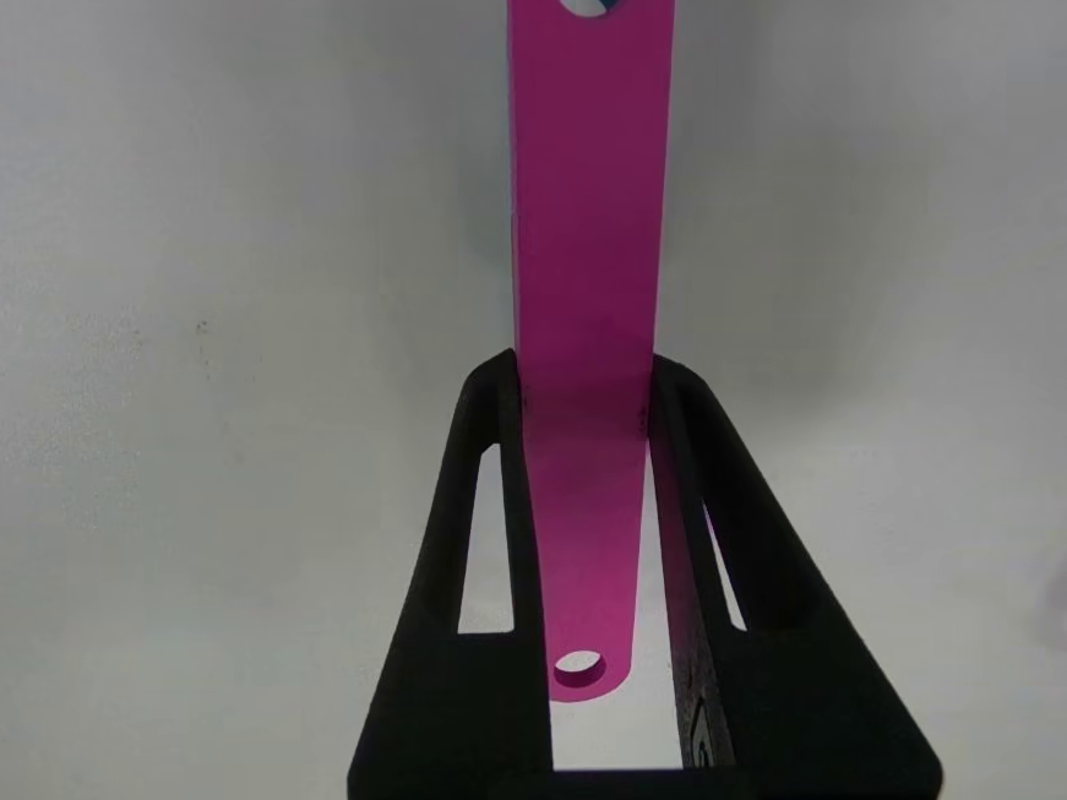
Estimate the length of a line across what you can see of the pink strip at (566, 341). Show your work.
Physical span ≈ 1.9 cm
Opposite edges: (517, 341), (653, 341)
Span in pixels = 653 − 517 = 136 px
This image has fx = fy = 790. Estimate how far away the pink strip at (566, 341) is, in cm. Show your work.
Distance from the camera = focal length × physical span ÷ span in pixels = 790 × 1.9 ÷ 136 = 11.0 cm
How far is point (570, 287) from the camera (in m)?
0.107
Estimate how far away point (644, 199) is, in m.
0.100
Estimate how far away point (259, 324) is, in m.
0.137
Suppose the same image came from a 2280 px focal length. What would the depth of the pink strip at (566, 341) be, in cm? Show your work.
Distance from the camera = focal length × physical span ÷ span in pixels = 2280 × 1.9 ÷ 136 = 31.9 cm
